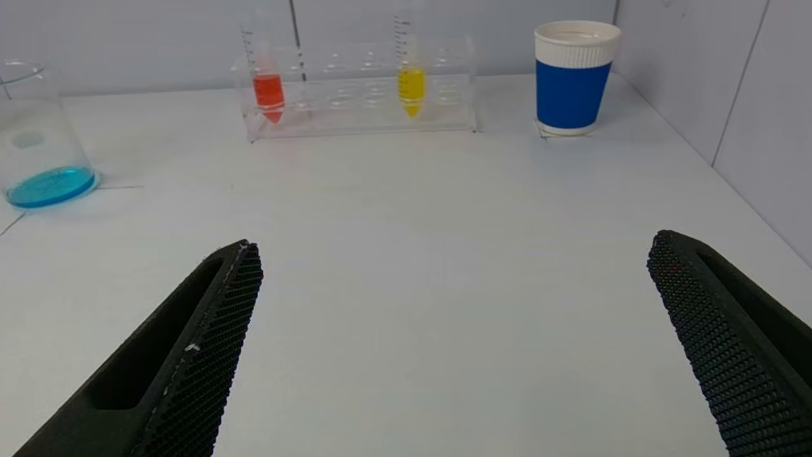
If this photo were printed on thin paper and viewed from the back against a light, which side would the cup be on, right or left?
Left
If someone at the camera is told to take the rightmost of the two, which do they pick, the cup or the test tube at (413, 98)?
The cup
